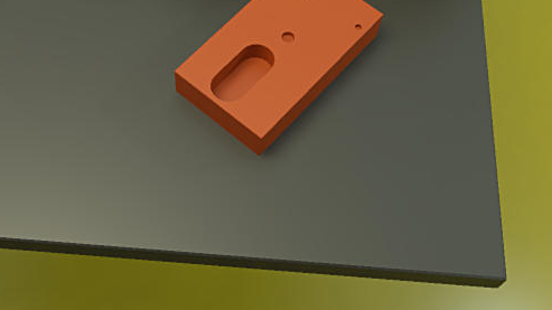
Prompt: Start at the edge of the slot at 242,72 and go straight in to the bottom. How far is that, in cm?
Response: Roughly 2.5 centimeters

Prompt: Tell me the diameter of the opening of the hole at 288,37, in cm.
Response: Roughly 1.3 centimeters

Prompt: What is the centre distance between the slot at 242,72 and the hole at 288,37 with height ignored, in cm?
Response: Roughly 6.3 centimeters

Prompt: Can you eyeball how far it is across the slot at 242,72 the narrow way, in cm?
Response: Roughly 3.6 centimeters

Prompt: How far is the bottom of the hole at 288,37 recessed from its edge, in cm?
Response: Roughly 0.6 centimeters

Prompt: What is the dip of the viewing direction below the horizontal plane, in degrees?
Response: Roughly 63°

